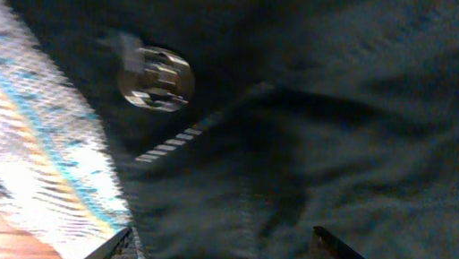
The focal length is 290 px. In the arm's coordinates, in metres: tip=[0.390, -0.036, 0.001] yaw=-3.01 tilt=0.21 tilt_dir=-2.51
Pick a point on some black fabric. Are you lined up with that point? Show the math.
Black fabric: pixel (366, 156)
Where the gripper would land: (217, 222)
Offset right in the picture ≈ 0.056 m
Offset up in the picture ≈ 0.022 m
Picture right, in the arm's axes = (cos(yaw), sin(yaw)) = (cos(-3.01), sin(-3.01)) = (-0.991, -0.131)
Picture up, in the arm's axes = (-sin(yaw), cos(yaw)) = (0.131, -0.991)
Move = offset right × picture right + offset up × picture up = 0.056 × (-0.991, -0.131) + 0.022 × (0.131, -0.991) = (-0.053, -0.029) m
Target = tip + move = (0.390, -0.036) + (-0.053, -0.029) = (0.337, -0.065) m
Length of the move = √((-0.053)² + (-0.029)²) = 0.060 m
Lined up (within 0.02 m)? 0.060 ≥ 0.02, so no
